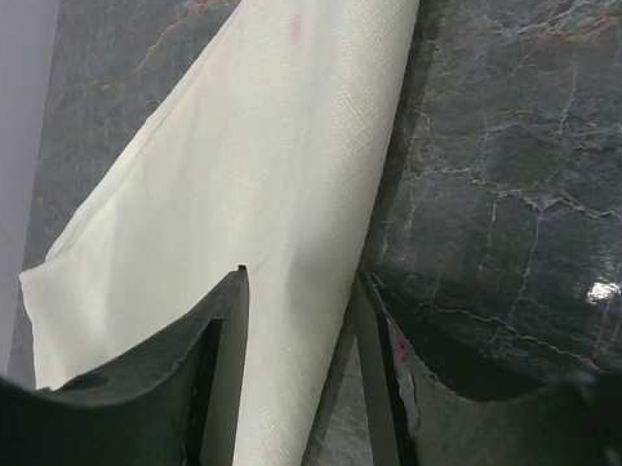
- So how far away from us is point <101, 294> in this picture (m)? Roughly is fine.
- Point <101, 294> sits about 0.31 metres away.
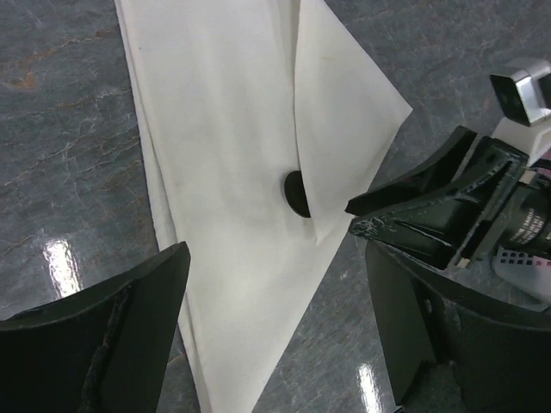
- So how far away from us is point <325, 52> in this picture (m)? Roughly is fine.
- Point <325, 52> sits about 0.38 metres away.
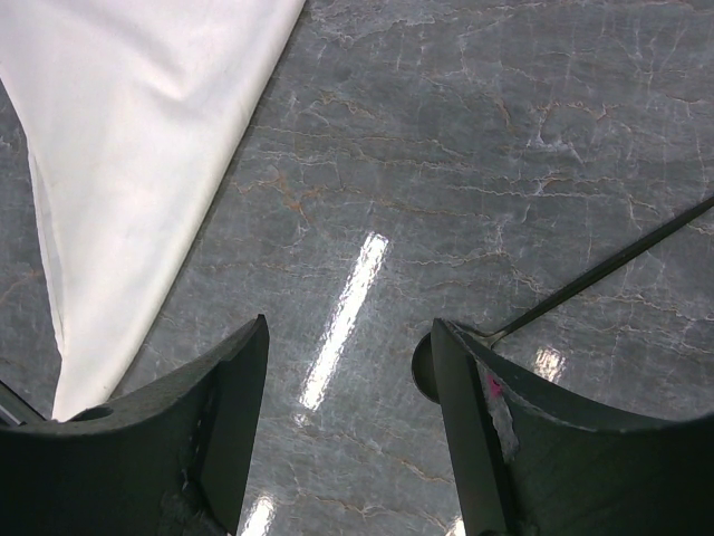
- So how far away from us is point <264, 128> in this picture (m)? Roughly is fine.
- Point <264, 128> sits about 0.35 metres away.
